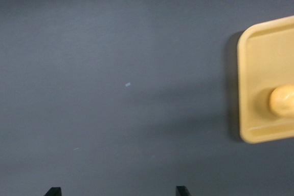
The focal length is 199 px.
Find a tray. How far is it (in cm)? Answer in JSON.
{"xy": [263, 56], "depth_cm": 43.5}
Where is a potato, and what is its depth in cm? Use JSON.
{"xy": [282, 100], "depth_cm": 42.1}
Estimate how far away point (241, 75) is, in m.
0.431
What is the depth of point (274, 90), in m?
0.436
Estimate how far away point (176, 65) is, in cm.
44.8
